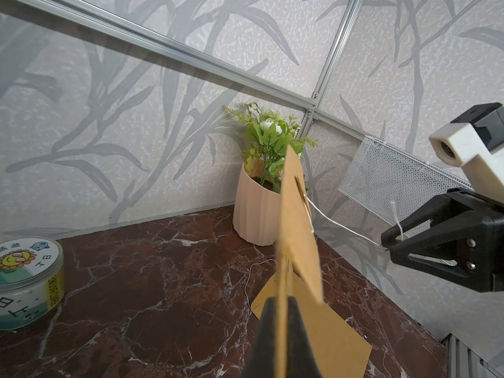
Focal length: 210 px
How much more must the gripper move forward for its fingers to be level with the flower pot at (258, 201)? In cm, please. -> 40.6 cm
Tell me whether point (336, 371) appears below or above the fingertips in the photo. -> below
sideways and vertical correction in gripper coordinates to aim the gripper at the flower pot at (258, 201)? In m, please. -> 0.058 m left; 0.185 m down
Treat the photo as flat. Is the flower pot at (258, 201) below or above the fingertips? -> above
